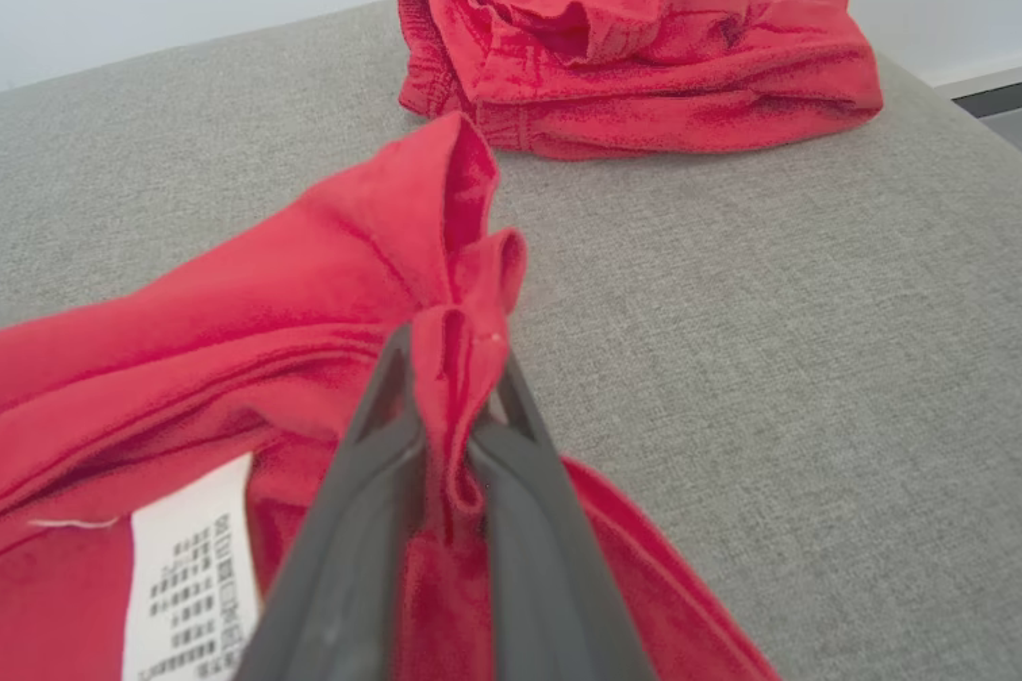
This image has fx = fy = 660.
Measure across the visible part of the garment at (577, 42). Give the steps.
Real size ≈ 18.4 cm
Edges: (400, 19), (877, 82)
Apparent size = √((877 − 400)² + (82 − 19)²) = 481 px
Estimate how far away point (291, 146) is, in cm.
26.6
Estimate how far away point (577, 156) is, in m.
0.238
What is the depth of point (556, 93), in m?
0.213
